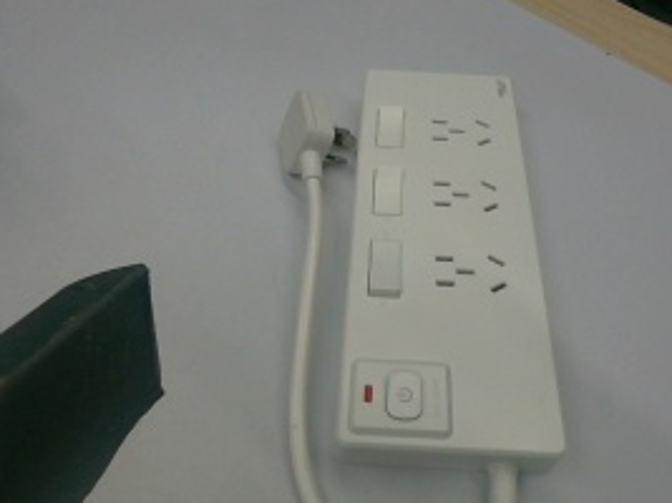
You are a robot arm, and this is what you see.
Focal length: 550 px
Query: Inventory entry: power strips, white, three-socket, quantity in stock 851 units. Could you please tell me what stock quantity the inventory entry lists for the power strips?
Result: The entry lists 851 units in stock.
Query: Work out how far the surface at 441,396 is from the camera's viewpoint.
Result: Roughly 205 mm
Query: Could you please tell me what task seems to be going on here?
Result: The gripper seems to be working near a power strip and its plug, though the exact task isn't clear.
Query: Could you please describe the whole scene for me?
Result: A white power strip with three rows of sockets, rocker switches and a power button lies on a pale, plain surface. Its white cord and plug rest beside it on the left. A dark gripper finger reaches in from the left edge, and a light wood-coloured edge shows in the top right corner.
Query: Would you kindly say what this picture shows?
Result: The picture shows a white multi-socket power strip and its plug lying on a pale surface, with part of a dark gripper in view.
